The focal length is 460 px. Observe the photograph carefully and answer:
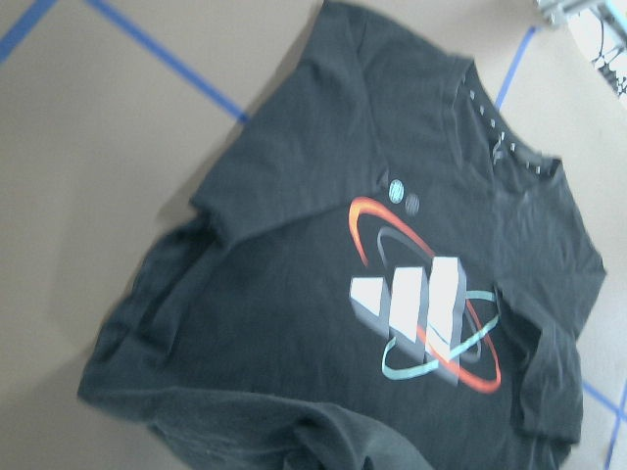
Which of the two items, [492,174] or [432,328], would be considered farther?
[492,174]

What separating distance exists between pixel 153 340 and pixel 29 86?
20.0 cm

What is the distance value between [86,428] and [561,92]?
0.655 m

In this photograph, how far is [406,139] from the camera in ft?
1.540

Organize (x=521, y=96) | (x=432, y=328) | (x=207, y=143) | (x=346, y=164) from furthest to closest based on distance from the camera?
(x=521, y=96) → (x=432, y=328) → (x=346, y=164) → (x=207, y=143)

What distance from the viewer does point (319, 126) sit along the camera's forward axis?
0.409 meters

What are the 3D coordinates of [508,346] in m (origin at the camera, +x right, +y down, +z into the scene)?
(0.224, 0.125, 0.523)

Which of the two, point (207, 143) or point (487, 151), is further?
point (487, 151)

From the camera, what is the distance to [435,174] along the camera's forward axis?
0.488 meters

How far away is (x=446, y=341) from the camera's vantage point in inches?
18.76

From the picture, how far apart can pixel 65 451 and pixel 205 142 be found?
0.814ft

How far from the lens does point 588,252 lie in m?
0.601

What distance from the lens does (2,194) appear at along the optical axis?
0.306 m

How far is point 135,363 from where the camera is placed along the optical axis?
33.4 centimetres

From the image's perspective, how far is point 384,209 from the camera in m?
0.451

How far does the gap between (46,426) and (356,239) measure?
28.4 centimetres

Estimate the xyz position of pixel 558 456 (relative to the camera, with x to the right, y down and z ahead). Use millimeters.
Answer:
(291, 261, 539)

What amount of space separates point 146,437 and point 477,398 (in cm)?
34.0

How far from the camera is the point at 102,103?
0.338 m

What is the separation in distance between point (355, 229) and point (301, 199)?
0.064 m

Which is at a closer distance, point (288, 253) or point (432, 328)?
point (288, 253)

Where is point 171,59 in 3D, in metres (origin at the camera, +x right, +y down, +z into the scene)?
(-0.113, -0.143, 0.364)

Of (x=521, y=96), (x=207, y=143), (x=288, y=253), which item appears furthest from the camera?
(x=521, y=96)
